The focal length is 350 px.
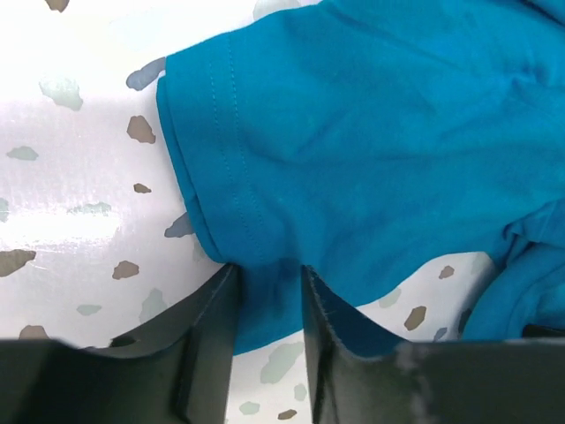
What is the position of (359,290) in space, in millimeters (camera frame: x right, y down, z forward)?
(35, 36, 166)

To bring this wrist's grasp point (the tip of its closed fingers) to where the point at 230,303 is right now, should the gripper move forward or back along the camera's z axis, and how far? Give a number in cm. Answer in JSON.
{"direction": "back", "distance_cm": 3.1}

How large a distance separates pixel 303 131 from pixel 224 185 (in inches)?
1.41

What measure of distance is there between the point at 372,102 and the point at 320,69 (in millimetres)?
22

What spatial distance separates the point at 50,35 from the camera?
0.362 feet

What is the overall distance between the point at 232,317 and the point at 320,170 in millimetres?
65

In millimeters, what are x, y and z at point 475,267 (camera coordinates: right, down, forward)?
(108, 30, 198)

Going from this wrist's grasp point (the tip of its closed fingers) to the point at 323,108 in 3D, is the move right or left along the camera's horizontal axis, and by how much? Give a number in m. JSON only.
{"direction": "right", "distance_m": 0.021}

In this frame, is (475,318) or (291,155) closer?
(291,155)

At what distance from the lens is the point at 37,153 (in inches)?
4.62

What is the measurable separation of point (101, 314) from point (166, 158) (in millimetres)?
69

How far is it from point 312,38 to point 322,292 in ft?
0.283

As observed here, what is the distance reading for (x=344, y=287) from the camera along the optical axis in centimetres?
16.3

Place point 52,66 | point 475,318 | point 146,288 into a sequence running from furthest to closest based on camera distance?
point 475,318 → point 146,288 → point 52,66

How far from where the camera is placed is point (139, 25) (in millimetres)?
117

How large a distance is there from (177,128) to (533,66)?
13.6 centimetres

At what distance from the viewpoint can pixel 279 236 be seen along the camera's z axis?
0.144 metres

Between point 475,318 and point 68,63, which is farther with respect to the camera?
point 475,318

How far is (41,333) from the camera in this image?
0.133 metres

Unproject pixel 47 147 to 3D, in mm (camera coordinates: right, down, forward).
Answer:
(-83, -23, 118)

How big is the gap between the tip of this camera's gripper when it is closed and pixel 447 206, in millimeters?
83

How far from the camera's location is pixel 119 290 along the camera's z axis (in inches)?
5.43

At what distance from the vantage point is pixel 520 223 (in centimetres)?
16.9

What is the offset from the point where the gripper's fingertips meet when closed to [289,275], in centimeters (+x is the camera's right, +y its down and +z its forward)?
(0.9, 0.2, 0.4)

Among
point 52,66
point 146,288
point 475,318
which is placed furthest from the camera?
point 475,318

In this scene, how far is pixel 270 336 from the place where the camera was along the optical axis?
0.529 ft
